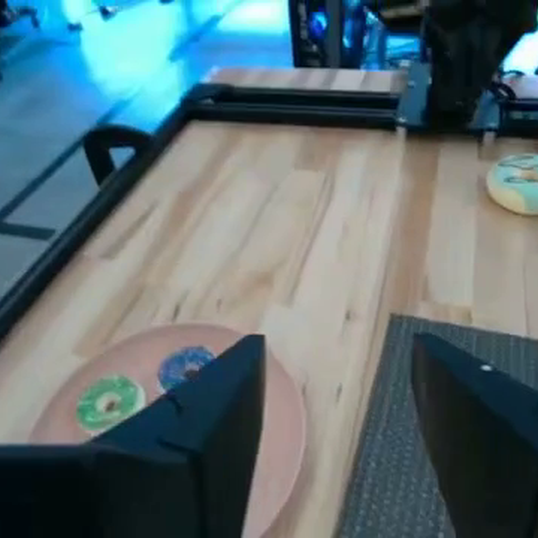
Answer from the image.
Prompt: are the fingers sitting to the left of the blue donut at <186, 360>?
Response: nope

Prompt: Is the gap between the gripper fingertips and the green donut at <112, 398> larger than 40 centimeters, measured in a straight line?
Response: nope

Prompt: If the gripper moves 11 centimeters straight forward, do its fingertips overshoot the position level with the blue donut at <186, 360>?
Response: nope

